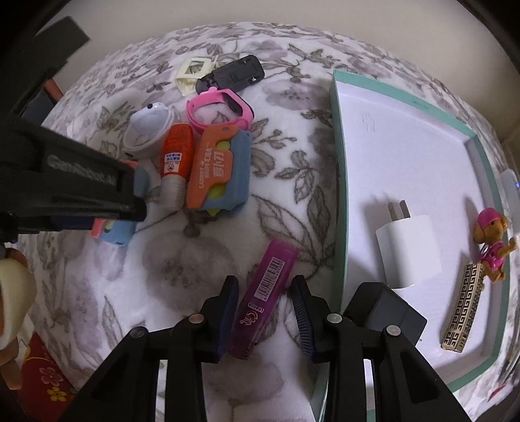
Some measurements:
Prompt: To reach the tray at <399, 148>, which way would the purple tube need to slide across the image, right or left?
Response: Right

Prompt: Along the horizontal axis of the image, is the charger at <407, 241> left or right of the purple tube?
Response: Right

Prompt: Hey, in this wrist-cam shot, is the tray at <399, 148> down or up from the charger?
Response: Up

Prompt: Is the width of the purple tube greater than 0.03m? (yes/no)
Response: No

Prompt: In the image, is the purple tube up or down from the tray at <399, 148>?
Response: Down

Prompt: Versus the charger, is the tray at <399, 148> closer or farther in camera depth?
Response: Farther

